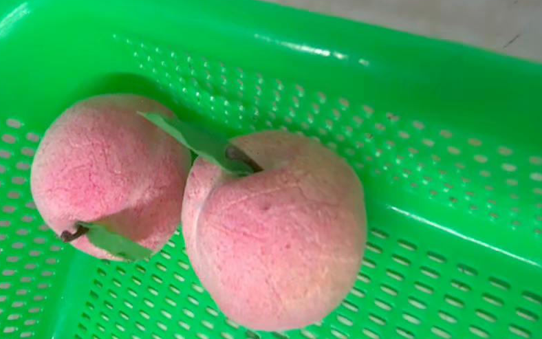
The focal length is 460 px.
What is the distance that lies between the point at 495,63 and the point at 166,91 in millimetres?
135

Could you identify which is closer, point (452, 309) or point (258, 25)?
point (258, 25)

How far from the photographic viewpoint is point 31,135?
0.688 ft

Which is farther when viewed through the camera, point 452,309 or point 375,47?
point 452,309

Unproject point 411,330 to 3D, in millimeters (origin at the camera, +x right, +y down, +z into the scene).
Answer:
(58, 65, 211)

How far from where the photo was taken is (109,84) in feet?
0.699

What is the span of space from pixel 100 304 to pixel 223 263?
0.403 feet

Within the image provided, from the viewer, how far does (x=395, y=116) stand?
147 mm

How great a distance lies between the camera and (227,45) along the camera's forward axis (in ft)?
0.496

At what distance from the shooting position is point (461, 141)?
0.477 feet

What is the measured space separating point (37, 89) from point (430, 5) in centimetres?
18.4

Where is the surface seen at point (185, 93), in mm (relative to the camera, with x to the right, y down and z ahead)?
(-40, -31, 205)

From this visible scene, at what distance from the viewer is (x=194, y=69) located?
0.178 meters

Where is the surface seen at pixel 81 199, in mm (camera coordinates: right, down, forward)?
(-79, 11, 181)

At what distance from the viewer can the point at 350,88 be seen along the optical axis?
0.144 metres

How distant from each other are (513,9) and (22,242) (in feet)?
0.817

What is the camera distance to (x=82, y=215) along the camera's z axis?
0.598 feet

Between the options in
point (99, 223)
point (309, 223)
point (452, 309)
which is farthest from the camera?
point (452, 309)

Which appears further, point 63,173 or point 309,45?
point 63,173

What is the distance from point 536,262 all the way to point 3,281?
242mm

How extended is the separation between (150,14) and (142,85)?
5.8 cm

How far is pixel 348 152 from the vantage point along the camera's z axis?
18.4 centimetres

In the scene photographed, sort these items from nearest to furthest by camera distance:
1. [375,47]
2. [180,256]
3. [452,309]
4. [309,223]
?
[375,47]
[309,223]
[452,309]
[180,256]
